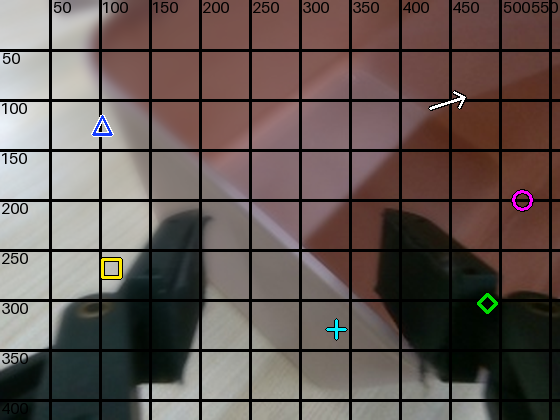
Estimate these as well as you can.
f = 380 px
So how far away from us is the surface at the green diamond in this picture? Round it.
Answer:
Roughly 7 cm.
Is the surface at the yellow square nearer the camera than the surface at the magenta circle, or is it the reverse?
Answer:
The surface at the yellow square.
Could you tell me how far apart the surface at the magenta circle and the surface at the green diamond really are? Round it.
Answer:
Roughly 21 cm.
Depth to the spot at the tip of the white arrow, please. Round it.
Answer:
Roughly 27 cm.
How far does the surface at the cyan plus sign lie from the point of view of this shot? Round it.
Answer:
Roughly 10 cm.
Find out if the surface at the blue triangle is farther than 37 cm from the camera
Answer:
No.
